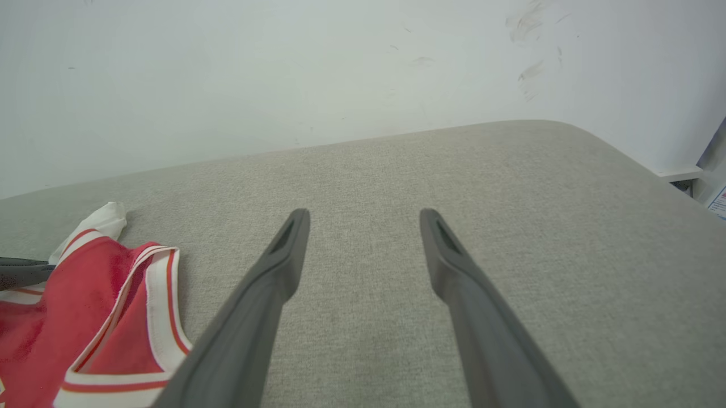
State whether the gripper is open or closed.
The gripper is open, with a clear gap between its two fingers.

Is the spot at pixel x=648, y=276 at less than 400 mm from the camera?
Yes.

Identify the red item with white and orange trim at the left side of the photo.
It is a piece of red fabric, like a cloth or garment, with white and orange striped edges.

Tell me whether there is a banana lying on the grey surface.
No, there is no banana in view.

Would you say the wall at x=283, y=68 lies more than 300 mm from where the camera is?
Yes.

